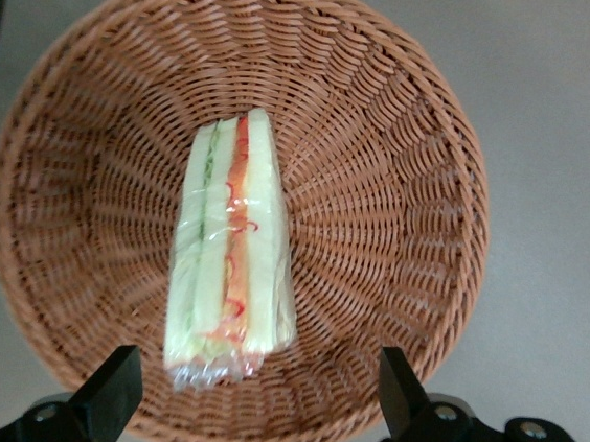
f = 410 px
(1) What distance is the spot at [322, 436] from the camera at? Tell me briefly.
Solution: I'd estimate 0.251 m.
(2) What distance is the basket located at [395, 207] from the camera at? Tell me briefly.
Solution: I'd estimate 0.274 m.
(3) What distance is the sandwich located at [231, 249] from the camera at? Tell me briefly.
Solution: I'd estimate 0.190 m.
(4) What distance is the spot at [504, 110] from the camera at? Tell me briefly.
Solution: I'd estimate 0.281 m.
